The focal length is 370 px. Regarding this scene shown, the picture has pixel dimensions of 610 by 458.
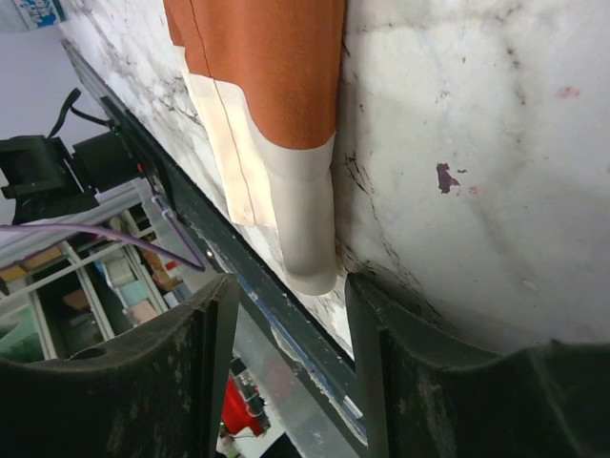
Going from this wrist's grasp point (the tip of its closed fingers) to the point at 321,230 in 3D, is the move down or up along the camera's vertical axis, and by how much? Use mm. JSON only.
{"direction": "up", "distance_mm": 20}

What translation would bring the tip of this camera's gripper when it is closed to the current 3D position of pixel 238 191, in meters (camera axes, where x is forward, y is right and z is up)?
(0.020, -0.026, 0.038)

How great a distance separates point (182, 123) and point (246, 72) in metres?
0.170

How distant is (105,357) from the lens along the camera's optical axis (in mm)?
67

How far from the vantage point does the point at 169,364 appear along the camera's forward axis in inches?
2.95

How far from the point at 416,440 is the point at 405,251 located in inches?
2.27

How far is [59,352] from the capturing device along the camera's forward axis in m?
2.497

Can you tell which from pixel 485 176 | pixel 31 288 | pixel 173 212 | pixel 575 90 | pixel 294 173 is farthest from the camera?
pixel 31 288

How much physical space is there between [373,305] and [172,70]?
18.1 cm

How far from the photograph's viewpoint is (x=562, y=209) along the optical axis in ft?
0.218

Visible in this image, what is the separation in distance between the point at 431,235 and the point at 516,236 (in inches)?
0.96

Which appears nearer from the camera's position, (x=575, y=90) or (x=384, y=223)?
(x=575, y=90)

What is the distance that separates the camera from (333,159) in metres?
0.120

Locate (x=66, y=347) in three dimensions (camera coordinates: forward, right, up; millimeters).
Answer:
(2550, -1670, -801)

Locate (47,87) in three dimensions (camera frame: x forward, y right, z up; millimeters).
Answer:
(615, -435, 241)

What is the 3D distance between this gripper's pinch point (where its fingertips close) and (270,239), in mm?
68

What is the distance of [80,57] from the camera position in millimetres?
507

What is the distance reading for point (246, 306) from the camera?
1.252 feet

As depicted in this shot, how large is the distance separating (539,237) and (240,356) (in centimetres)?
73.4

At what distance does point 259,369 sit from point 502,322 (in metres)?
0.536

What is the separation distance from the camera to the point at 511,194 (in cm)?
7.4

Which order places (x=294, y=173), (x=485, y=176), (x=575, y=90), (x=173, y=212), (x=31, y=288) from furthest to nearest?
1. (x=31, y=288)
2. (x=173, y=212)
3. (x=294, y=173)
4. (x=485, y=176)
5. (x=575, y=90)

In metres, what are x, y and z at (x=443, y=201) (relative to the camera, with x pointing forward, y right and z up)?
(0.090, 0.033, 0.007)

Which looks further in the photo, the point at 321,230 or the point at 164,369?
the point at 321,230

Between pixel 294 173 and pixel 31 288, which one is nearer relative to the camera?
pixel 294 173

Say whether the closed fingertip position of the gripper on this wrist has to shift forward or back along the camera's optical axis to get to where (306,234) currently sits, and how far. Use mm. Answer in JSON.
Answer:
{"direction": "back", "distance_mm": 26}

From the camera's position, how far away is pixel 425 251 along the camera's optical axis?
0.343 feet
